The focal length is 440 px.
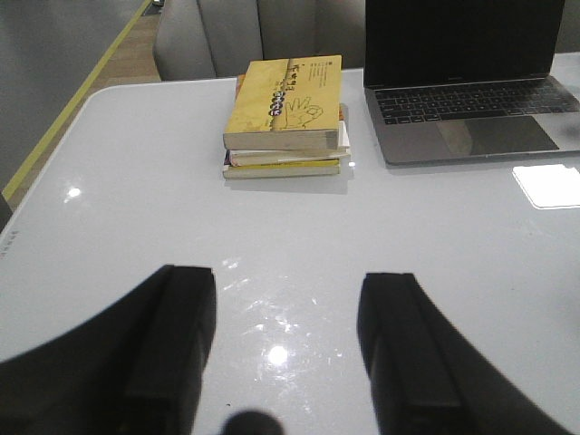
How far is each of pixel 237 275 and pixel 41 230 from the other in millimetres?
258

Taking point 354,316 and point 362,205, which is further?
point 362,205

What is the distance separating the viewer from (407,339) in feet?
0.284

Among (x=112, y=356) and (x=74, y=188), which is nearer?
(x=112, y=356)

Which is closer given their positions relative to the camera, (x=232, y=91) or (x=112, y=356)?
(x=112, y=356)

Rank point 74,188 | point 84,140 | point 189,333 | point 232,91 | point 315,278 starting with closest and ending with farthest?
point 189,333 → point 315,278 → point 74,188 → point 84,140 → point 232,91

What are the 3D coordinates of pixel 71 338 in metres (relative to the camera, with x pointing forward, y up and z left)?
(0.078, -0.025, 0.038)

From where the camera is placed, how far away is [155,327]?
91mm

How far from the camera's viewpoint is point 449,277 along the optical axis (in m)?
0.446

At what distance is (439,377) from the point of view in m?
0.077

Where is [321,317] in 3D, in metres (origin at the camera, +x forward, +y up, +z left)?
(0.421, -0.114, -0.029)

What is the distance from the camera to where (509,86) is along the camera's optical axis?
70.7 cm

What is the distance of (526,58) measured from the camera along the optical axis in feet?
2.357

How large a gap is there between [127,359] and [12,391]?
19mm

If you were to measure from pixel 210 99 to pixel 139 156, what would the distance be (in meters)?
0.180

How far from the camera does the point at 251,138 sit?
1.843 feet

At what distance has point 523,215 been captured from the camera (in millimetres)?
504

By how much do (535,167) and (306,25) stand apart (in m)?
0.655

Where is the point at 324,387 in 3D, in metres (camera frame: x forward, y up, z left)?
(0.371, -0.157, -0.028)

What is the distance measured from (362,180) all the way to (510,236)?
0.594 ft

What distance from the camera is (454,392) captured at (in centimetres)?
7.3

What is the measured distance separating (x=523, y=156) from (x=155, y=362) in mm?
602

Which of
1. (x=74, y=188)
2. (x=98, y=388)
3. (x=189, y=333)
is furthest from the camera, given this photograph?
(x=74, y=188)
